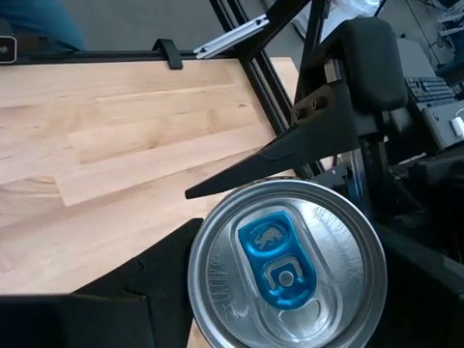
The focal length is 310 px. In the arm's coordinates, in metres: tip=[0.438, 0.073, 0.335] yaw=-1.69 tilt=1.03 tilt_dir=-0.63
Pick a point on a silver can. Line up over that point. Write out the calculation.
Silver can: at (288, 264)
Going straight down, the gripper lands at: (67, 304)
Error right in the picture ≈ -0.016 m (measured parallel to the ground, though from here the point appears right of the landing spot)
Error up in the picture ≈ -0.017 m (measured parallel to the ground, though from here the point appears above the landing spot)
Picture right, in the arm's axes = (cos(yaw), sin(yaw)) = (cos(-1.69), sin(-1.69)) = (-0.119, -0.993)
Picture up, in the arm's axes = (-sin(yaw), cos(yaw)) = (0.993, -0.119)
Move = error right × picture right + error up × picture up = -0.016 × (-0.119, -0.993) + (-0.017) × (0.993, -0.119) = (-0.015, 0.018) m
Goal = tip + move = (0.438, 0.073) + (-0.015, 0.018) = (0.423, 0.091) m
Distance to move = √((-0.015)² + 0.018²) = 0.023 m
Already lined up (within 0.02 m)? 0.023 ≥ 0.02, so no
